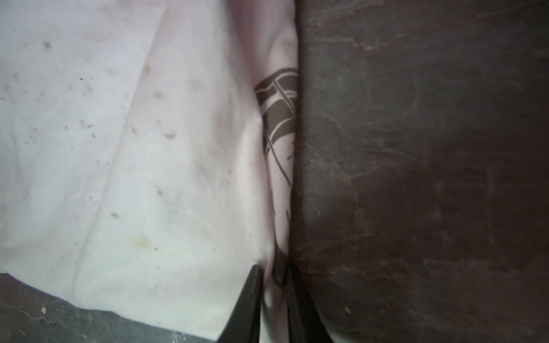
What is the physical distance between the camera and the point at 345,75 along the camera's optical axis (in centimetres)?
8.2

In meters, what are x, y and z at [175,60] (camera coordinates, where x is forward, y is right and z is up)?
(0.080, -0.040, 0.042)

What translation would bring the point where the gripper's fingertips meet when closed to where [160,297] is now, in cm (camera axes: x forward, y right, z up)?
(1.3, -6.0, -1.7)

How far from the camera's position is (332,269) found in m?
0.09

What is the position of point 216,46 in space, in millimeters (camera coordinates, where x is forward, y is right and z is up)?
(76, -21, 45)

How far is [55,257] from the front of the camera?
143 mm

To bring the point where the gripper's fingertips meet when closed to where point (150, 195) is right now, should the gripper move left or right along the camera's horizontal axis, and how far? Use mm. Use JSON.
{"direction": "left", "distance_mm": 58}

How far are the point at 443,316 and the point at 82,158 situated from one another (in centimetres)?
19.4

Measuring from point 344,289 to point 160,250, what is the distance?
0.09m

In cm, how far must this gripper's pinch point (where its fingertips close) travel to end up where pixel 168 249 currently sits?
5.2

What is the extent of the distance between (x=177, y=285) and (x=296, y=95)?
10.9cm

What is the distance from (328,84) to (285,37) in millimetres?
26

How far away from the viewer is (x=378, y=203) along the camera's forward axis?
0.08 metres

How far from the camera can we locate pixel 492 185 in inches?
2.72

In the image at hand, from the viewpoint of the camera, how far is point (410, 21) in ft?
0.24

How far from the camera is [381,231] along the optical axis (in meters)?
0.08

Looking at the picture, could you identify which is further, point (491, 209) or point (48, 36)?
point (48, 36)

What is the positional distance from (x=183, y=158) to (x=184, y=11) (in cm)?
5.6

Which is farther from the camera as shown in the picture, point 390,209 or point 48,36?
point 48,36

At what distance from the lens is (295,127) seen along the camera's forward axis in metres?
0.09

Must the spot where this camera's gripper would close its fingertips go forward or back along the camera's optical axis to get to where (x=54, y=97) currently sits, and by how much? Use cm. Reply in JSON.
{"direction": "forward", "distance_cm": 2.3}

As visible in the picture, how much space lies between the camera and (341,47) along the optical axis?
0.08 meters

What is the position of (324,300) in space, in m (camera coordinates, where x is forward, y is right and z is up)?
(0.093, 0.026, -0.060)

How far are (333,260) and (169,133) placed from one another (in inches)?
3.66
